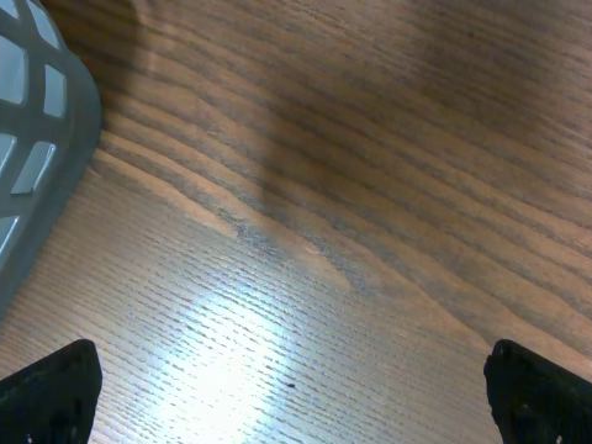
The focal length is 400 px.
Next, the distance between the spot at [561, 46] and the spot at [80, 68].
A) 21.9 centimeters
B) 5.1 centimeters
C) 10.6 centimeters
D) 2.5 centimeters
A
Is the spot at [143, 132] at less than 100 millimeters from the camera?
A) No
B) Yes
A
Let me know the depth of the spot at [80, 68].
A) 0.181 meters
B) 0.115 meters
A
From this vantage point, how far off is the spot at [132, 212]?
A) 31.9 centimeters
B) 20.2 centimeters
B
